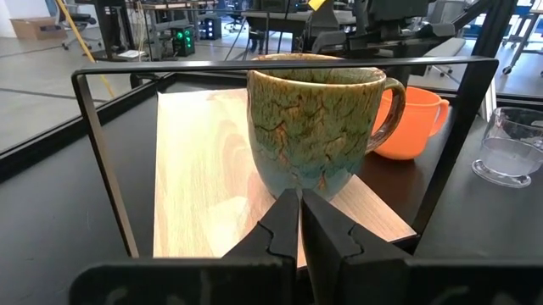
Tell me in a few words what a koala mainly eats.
Eucalyptus leaves
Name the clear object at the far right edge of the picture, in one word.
Glass
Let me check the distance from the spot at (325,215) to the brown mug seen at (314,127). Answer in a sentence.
The Euclidean distance from the spot at (325,215) to the brown mug seen at (314,127) measures 108 mm.
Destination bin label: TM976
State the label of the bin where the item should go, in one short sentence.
The item should go in the bin labelled TM976.
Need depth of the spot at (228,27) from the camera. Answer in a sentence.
In this image, the depth of the spot at (228,27) is roughly 5503 mm.
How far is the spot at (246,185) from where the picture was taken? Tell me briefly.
The scene depth at the spot at (246,185) is 270 mm.
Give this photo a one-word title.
Workspace
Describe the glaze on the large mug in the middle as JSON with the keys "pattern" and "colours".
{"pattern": "mottled", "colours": ["green", "brown", "blue"]}
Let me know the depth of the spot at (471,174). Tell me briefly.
The depth of the spot at (471,174) is 396 mm.
